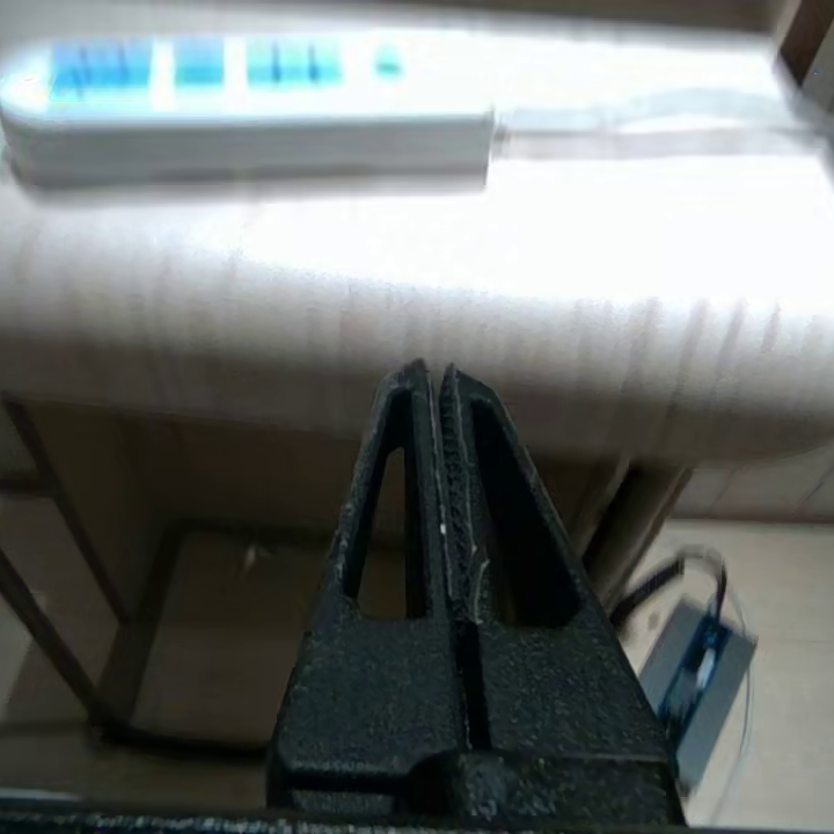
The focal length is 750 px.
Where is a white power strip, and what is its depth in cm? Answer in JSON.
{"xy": [151, 108], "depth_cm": 24.2}
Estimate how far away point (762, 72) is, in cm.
35.1
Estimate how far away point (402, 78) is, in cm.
26.6
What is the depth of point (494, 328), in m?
0.248
